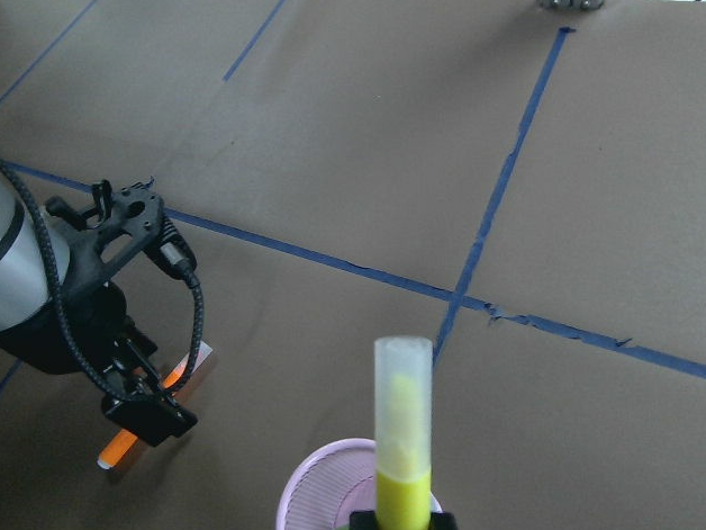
Question: Ranking the point at column 60, row 265 and the point at column 20, row 68 by distance from the camera, which comes out farther?
Answer: point at column 20, row 68

Question: What's the depth to the point at column 163, row 339? Use mm. A rough figure will do. Number only.
Answer: 504

Question: When you look at this picture and think about how far things are from the camera, which would you say is nearer, the point at column 209, row 510 or the point at column 318, row 283?
Answer: point at column 209, row 510

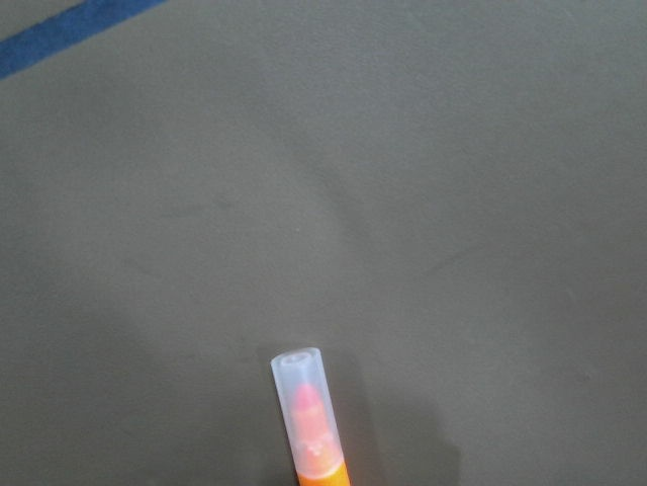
Question: What's the depth to the point at column 29, row 339? Use mm. A rough figure will do. Number only.
Answer: 145

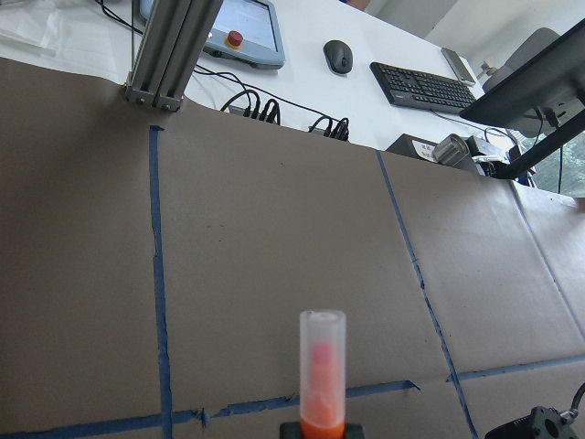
Question: What's the depth to the point at column 190, row 171? Use mm. A rough figure will do. Number only.
Answer: 531

